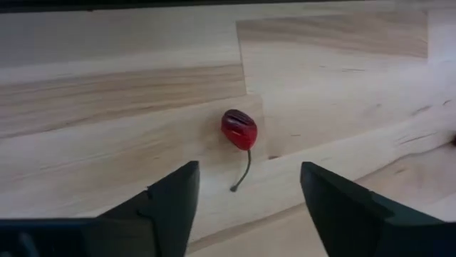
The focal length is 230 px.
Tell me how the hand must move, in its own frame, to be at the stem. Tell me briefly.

0.8 centimetres left, 2.9 centimetres down and 2.9 centimetres forward, relative to the hand.

